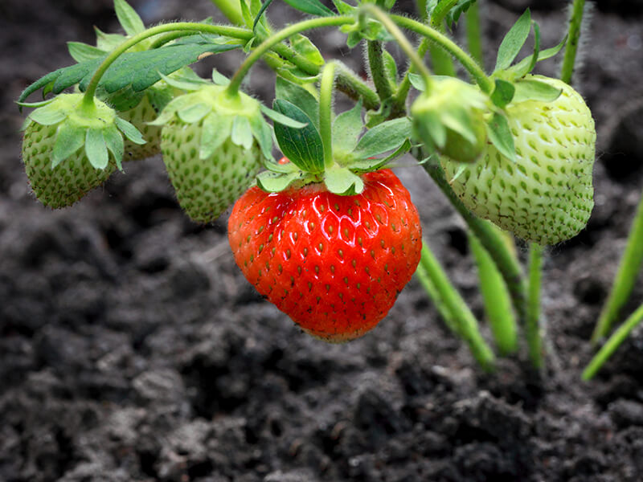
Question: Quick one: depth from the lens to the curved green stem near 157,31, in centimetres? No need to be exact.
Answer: 21 centimetres

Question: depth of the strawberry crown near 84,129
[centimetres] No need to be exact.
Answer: 21 centimetres

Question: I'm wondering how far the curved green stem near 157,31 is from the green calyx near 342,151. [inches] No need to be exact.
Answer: 2 inches

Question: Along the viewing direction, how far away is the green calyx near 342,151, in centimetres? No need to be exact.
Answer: 22 centimetres

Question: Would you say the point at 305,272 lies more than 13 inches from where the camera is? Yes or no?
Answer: No

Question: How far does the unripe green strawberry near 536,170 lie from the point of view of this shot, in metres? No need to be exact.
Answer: 0.20 metres

